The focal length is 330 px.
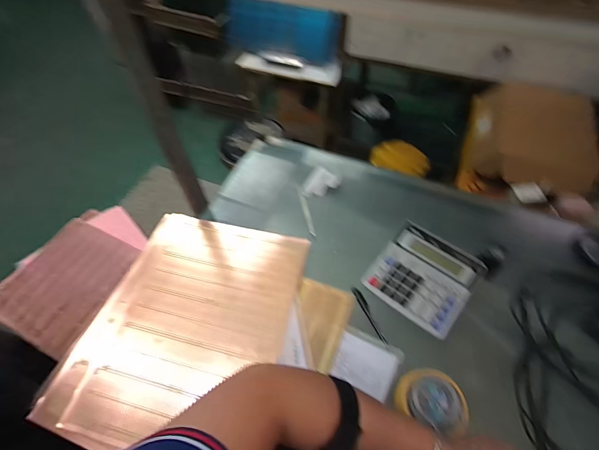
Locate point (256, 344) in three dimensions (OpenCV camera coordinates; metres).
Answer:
(-0.073, 0.202, 0.557)

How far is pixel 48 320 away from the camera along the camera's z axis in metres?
0.849

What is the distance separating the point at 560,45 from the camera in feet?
3.742

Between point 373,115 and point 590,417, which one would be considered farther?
point 373,115

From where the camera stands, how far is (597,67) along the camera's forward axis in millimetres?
1044

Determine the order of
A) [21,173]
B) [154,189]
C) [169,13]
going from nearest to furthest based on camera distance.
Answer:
[154,189]
[169,13]
[21,173]

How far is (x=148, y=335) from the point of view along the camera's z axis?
575mm

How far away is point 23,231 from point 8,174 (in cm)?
37.0

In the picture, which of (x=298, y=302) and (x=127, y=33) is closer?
(x=127, y=33)

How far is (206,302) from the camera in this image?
1.996 feet

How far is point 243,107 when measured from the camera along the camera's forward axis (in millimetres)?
2006

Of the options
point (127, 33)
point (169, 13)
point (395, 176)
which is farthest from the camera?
point (169, 13)

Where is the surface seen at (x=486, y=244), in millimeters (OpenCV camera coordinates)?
(370, 39, 660)

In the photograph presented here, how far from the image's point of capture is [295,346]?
1.833 ft

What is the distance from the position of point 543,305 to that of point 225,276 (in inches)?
22.98

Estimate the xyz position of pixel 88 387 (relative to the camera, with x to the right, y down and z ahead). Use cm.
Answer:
(-34.7, 26.6, 53.3)

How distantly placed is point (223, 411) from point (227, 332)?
1.100 ft

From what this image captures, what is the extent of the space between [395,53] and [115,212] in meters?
1.283

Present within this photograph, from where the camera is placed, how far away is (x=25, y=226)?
206.0 centimetres

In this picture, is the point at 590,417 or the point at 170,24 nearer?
the point at 590,417

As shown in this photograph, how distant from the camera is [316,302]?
60.6 centimetres

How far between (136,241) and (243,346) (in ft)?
1.960

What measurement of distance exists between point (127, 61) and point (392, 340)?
0.606 meters
